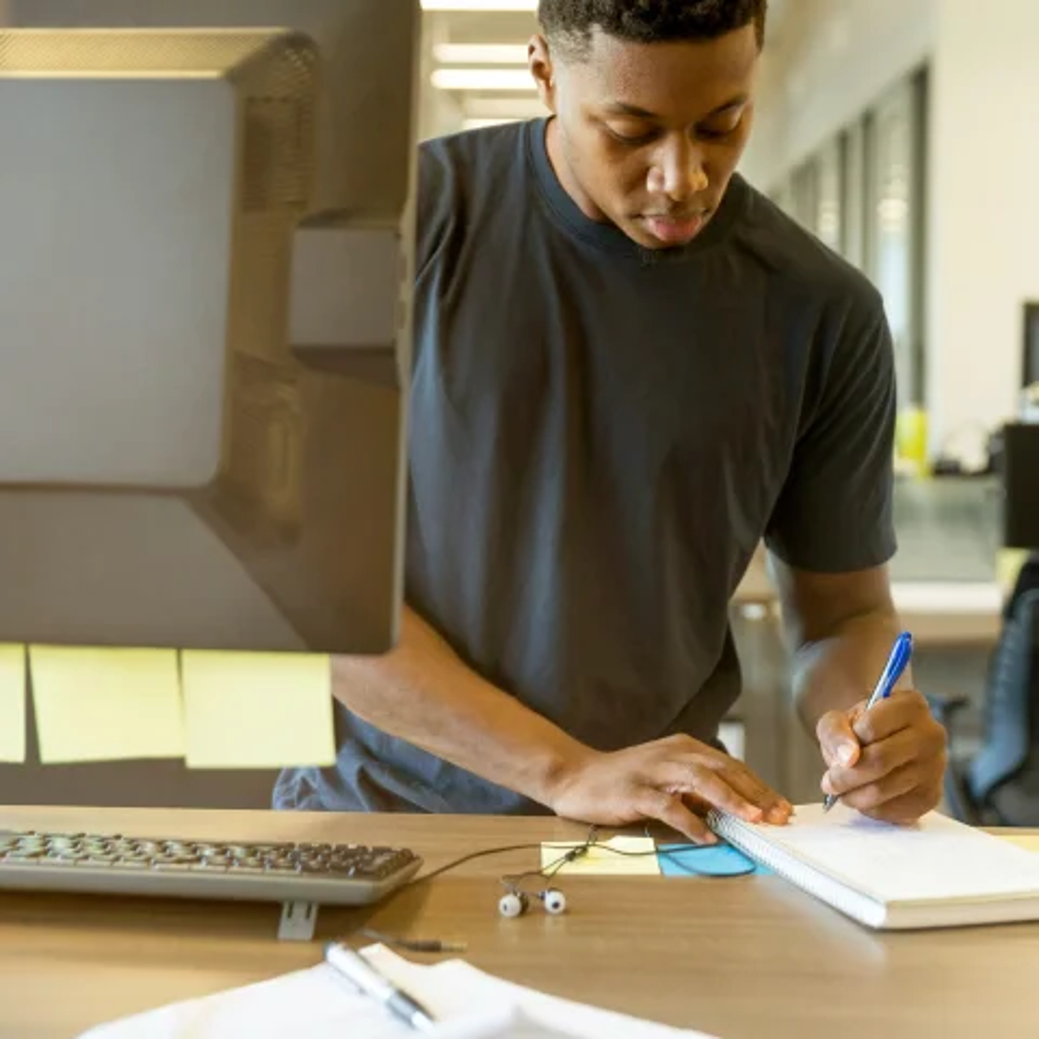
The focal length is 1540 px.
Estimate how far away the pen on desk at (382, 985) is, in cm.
81.7
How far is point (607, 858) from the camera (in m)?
1.12
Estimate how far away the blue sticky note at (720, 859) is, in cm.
111.3
